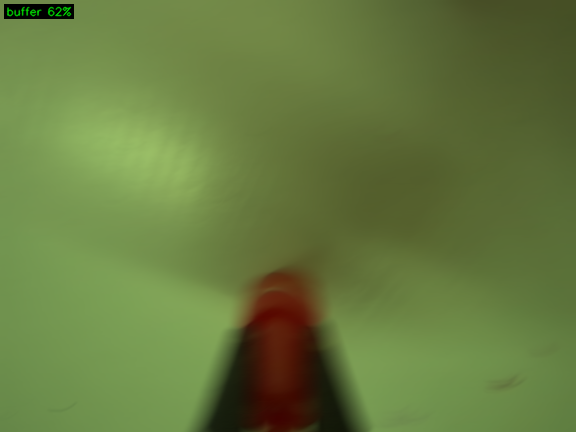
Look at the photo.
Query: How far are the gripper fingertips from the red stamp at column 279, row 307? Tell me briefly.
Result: Estimated at 13 mm.
